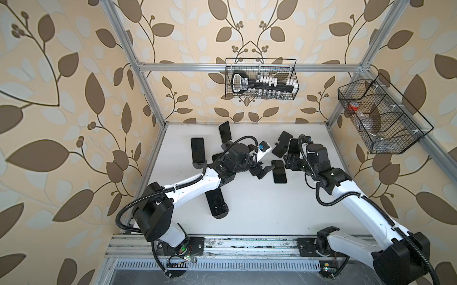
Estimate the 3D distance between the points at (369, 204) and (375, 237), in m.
0.08
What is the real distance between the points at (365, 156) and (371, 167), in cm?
7.1
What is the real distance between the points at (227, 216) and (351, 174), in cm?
76.2
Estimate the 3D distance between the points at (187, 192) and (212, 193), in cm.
30.5
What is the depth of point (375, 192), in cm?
87.0
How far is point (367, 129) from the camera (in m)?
0.75
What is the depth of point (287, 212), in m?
0.84
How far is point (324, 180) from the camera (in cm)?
55.9
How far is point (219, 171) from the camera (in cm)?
59.3
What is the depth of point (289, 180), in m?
0.95
